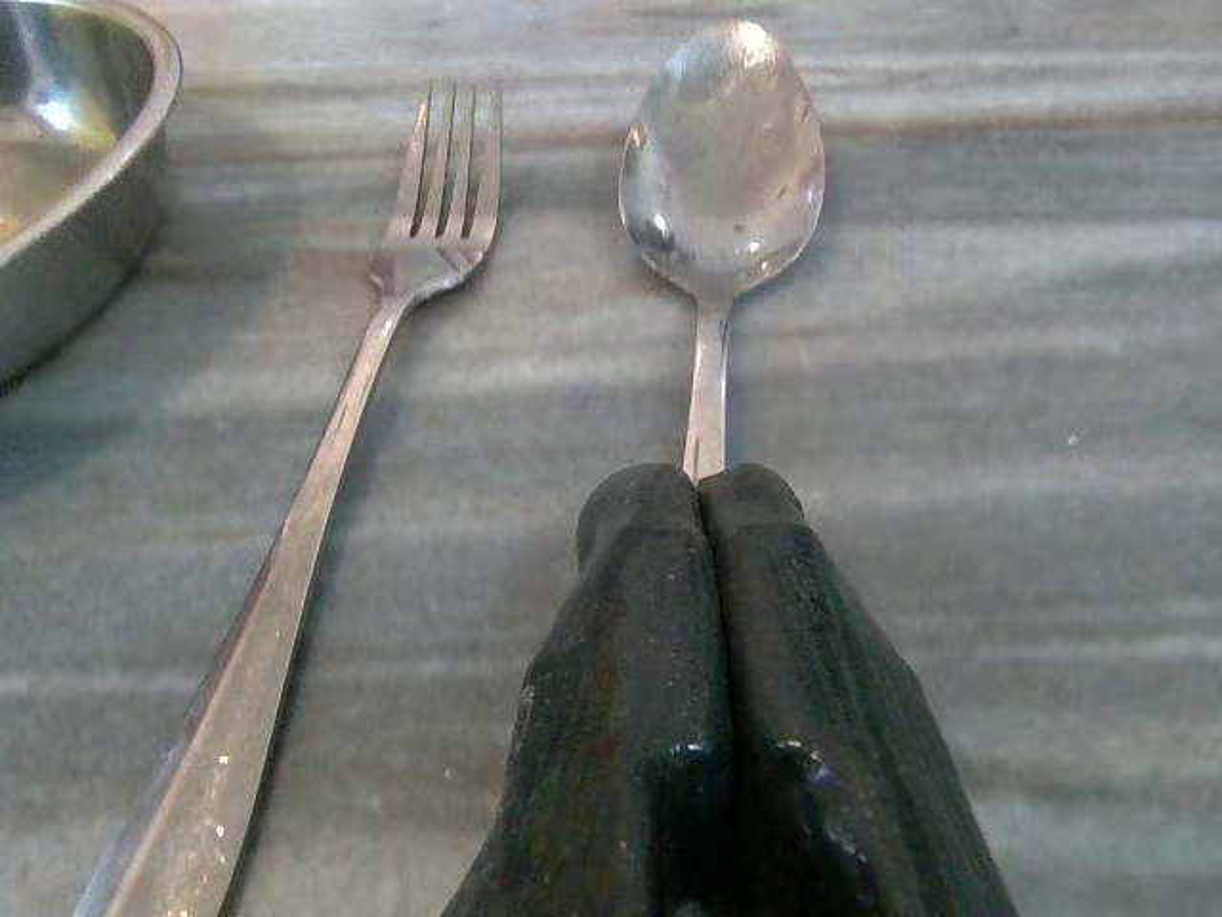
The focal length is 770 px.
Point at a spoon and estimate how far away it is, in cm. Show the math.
Location: (722, 151)
Endpoints: (621, 212), (777, 272)
Apparent span = √((777 - 621)² + (272 - 212)²) = 167 px
Physical span ≈ 3.4 cm
Depth = focal length × physical span / apparent span = 770 × 3.4 / 167 = 15.7 cm
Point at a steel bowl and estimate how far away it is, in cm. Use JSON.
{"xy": [90, 71], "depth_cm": 17.1}
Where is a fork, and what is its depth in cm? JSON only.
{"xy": [172, 864], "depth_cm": 8.5}
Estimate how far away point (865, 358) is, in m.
0.13
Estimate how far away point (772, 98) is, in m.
0.16
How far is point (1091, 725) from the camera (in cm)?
9.0
